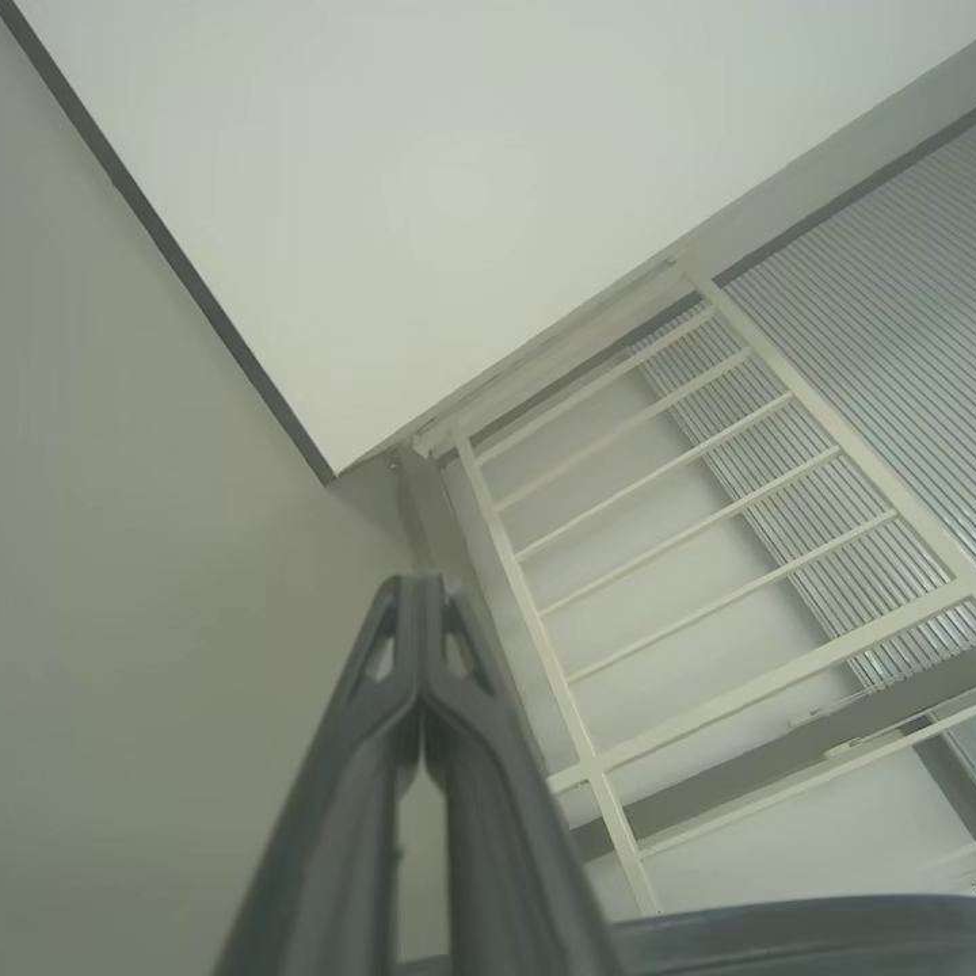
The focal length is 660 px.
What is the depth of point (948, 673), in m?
0.97
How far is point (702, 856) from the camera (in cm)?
104.5
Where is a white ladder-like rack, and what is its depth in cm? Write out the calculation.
Location: (972, 587)
Edge pixels: (585, 784), (940, 520)
Size in pixels = √((940 - 585)² + (784 - 520)²) = 442 px
Physical size ≈ 68.1 cm
Depth = focal length · physical size / size in pixels = 660 · 68.1 / 442 = 101.7 cm
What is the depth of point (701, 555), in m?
1.18
